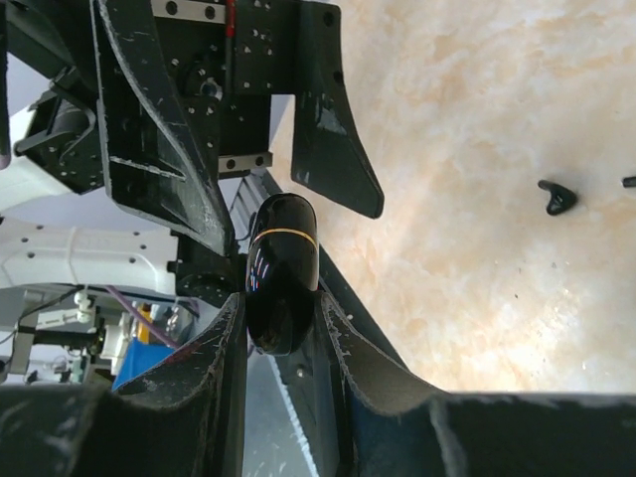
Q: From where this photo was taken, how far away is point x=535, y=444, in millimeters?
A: It's roughly 32 millimeters from the lens.
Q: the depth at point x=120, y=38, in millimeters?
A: Roughly 168 millimeters.
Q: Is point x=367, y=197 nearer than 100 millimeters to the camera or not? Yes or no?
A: No
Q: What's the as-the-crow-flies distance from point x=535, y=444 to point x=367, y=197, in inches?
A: Around 7.4 inches.
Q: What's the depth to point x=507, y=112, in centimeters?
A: About 32.6 centimeters.
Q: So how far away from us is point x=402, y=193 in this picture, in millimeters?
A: The depth is 410 millimeters.
